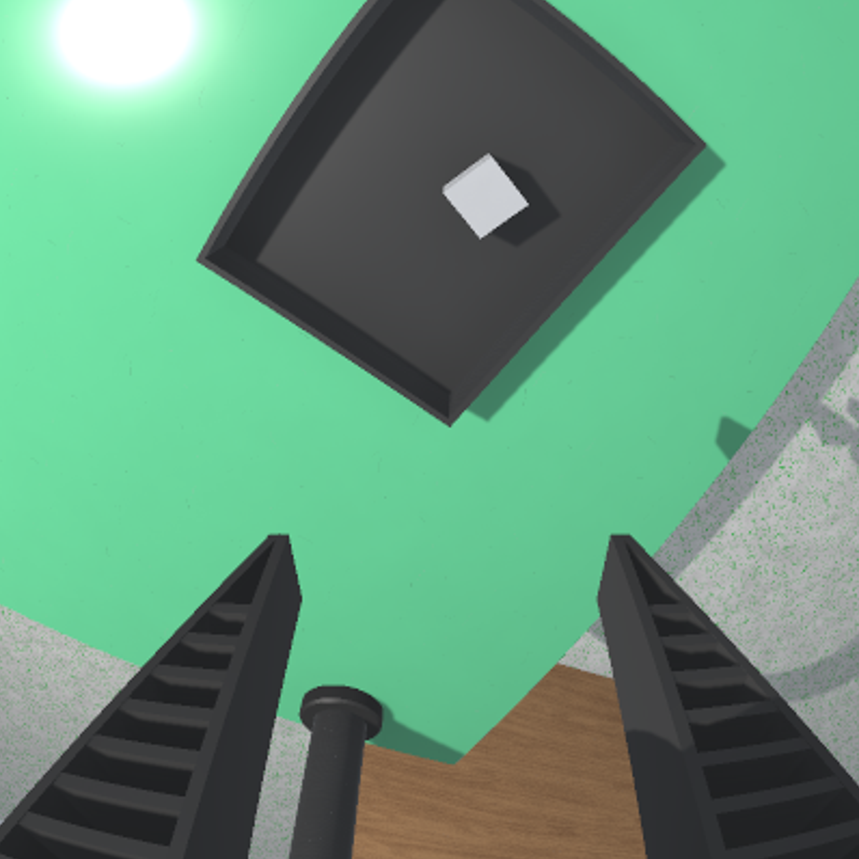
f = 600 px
**From the wrist camera view, how far is the tray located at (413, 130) from the fingertips? Roughly is fine.**
28 cm

**From the wrist camera view, how far is the cube from the fingertips? Roughly is fine.**
25 cm

**From the wrist camera view, how far is point (601, 57) from the fingertips? Roughly is fine.**
28 cm

